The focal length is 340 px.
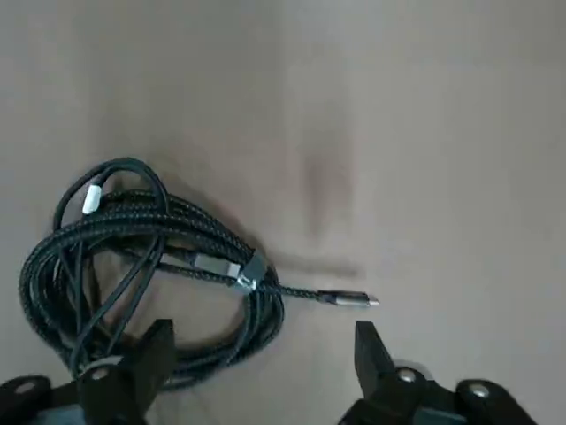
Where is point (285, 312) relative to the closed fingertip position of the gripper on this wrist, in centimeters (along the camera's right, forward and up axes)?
(0.9, 7.1, -1.3)

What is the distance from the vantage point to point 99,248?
0.206 metres

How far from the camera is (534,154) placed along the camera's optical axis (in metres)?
0.204

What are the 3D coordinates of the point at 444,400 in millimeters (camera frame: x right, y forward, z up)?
(45, 95, -51)

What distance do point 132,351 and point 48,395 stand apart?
0.025 meters

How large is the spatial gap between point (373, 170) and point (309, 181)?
39mm

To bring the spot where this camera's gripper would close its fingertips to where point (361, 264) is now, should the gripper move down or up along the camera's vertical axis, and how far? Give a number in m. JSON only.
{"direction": "up", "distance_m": 0.021}

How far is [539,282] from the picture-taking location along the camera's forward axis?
22.2 centimetres

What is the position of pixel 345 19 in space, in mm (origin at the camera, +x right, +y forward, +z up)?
(33, 188, 109)

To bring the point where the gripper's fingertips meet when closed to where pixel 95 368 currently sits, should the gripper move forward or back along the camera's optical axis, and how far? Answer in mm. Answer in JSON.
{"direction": "back", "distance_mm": 56}

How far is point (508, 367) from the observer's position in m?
0.237

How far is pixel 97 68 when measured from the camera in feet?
0.635

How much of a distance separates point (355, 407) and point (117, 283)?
0.191m

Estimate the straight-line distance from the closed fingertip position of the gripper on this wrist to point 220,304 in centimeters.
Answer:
7.7

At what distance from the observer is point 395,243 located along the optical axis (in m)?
0.217

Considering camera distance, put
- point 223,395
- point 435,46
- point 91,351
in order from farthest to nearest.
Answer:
point 223,395 → point 91,351 → point 435,46

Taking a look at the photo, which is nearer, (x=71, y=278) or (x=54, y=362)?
(x=71, y=278)

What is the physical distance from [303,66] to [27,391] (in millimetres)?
185

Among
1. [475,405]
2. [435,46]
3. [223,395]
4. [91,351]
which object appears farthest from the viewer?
[223,395]

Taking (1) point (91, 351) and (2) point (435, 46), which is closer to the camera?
(2) point (435, 46)

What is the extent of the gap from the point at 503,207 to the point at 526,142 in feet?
0.133

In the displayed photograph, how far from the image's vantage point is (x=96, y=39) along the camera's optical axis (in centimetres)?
19.0

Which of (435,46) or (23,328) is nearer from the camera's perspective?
(435,46)

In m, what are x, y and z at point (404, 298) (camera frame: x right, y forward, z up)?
(0.079, 0.225, -0.053)

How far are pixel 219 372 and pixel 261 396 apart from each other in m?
0.034

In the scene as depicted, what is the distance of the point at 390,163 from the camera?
205 mm

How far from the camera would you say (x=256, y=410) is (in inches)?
9.61
